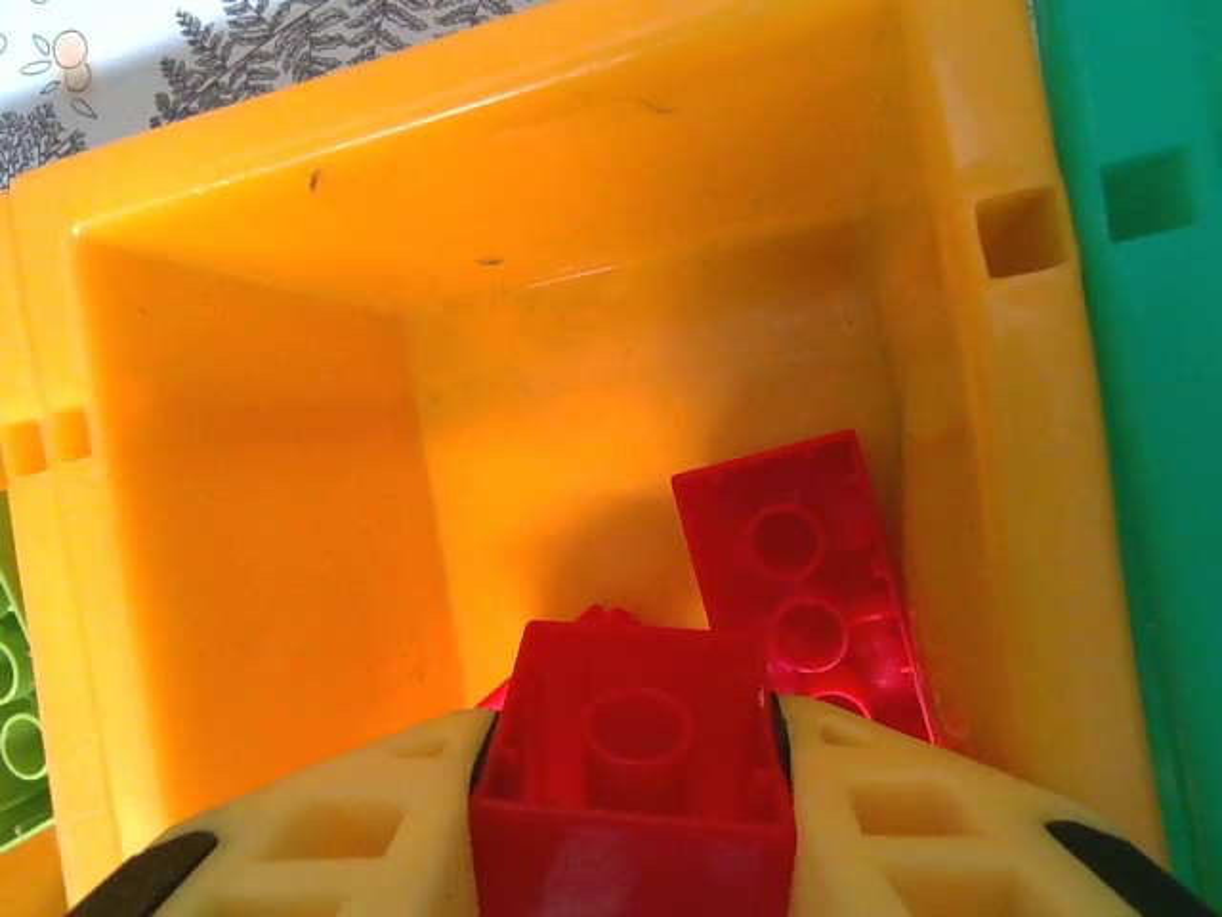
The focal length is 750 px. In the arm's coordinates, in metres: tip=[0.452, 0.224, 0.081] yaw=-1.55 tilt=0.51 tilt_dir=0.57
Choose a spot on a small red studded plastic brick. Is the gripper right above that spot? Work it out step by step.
Small red studded plastic brick: pixel (640, 774)
Where the gripper would land: (626, 742)
Offset right in the image: about 0.006 m
Offset up in the image: about 0.003 m
Image right, in the arm's axes = (cos(yaw), sin(yaw)) = (cos(-1.55), sin(-1.55)) = (0.021, -1.000)
Image up, in the arm's axes = (-sin(yaw), cos(yaw)) = (1.000, 0.021)
Move = offset right * image right + offset up * image up = 0.006 * (0.021, -1.000) + 0.003 * (1.000, 0.021) = (0.003, -0.006) m
Goal = tip + move = (0.452, 0.224) + (0.003, -0.006) = (0.455, 0.218) m
Length of the move = sqrt(0.003^2 + (-0.006)^2) = 0.007 m
Lined up (within 0.02 m)? 0.007 < 0.02, so yes
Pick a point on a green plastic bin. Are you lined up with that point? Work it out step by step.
Green plastic bin: pixel (1146, 287)
Where the gripper would land: (626, 742)
Offset right in the image: about 0.052 m
Offset up in the image: about 0.050 m
Image right, in the arm's axes = (cos(yaw), sin(yaw)) = (cos(-1.55), sin(-1.55)) = (0.021, -1.000)
Image up, in the arm's axes = (-sin(yaw), cos(yaw)) = (1.000, 0.021)
Move = offset right * image right + offset up * image up = 0.052 * (0.021, -1.000) + 0.050 * (1.000, 0.021) = (0.051, -0.051) m
Goal = tip + move = (0.452, 0.224) + (0.051, -0.051) = (0.503, 0.173) m
Length of the move = sqrt(0.051^2 + (-0.051)^2) = 0.072 m
Lined up (within 0.02 m)? 0.072 >= 0.02, so no
